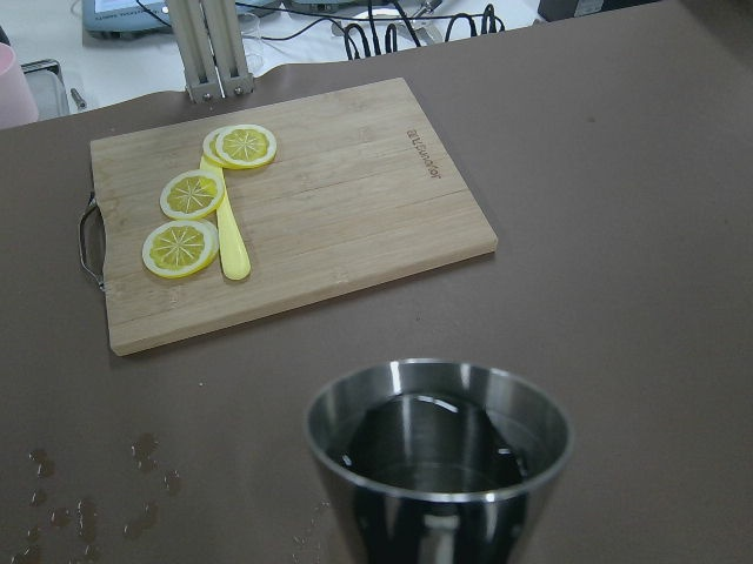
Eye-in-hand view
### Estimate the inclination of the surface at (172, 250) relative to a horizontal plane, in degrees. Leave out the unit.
1

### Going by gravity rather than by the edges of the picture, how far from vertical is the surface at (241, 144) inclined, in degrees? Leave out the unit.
82

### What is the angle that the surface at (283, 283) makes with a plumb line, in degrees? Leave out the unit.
89

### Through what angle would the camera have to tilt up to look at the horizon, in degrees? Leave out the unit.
57

